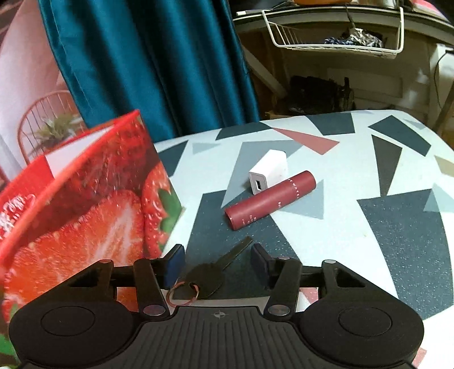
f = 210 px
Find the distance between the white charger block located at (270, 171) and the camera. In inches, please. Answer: 8.6 in
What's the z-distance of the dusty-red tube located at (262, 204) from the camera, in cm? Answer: 20.5 cm
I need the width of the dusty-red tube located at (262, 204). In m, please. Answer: 0.023 m
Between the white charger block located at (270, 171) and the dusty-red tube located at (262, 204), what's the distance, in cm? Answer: 3.9 cm
